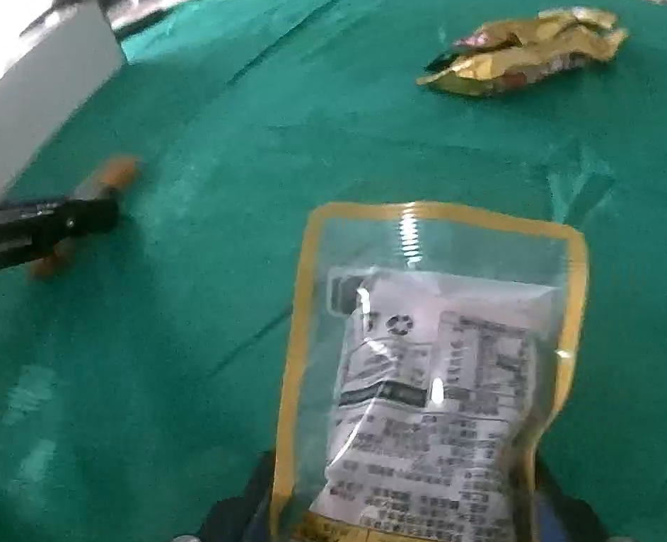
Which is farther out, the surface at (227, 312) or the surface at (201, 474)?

the surface at (227, 312)

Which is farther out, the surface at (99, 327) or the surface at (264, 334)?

the surface at (99, 327)

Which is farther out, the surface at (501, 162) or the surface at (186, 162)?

the surface at (186, 162)

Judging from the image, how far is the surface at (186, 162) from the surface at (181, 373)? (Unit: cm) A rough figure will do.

~14 cm

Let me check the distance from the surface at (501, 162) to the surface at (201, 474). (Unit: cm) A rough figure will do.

~18 cm

